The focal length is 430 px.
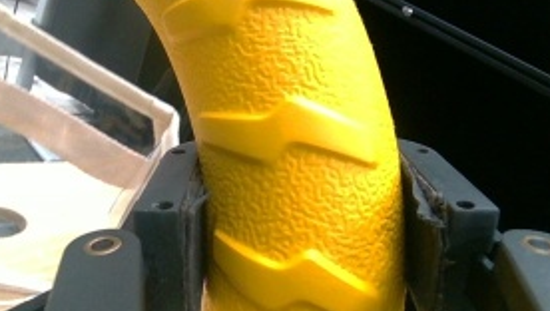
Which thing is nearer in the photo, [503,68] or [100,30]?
[503,68]

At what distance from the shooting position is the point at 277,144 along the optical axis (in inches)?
3.20

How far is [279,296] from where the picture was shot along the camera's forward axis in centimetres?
8.0

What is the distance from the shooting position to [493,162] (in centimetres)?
102.1

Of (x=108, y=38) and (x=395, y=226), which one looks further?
(x=108, y=38)

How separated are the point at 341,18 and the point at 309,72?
14 mm

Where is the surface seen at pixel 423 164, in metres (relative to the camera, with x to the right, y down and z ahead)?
(0.033, 0.002, 0.095)

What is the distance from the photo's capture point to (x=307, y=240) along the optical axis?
80mm

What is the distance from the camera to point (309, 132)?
81 millimetres

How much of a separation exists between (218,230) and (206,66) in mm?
33

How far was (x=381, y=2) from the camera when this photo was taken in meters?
1.159

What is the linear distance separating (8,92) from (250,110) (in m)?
0.226

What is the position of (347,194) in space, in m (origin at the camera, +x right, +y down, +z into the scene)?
(0.014, 0.007, 0.082)

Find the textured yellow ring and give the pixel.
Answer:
(299,182)

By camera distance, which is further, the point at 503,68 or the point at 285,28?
the point at 503,68

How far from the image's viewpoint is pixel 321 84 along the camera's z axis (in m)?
0.082

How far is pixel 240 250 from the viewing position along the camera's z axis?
82 millimetres
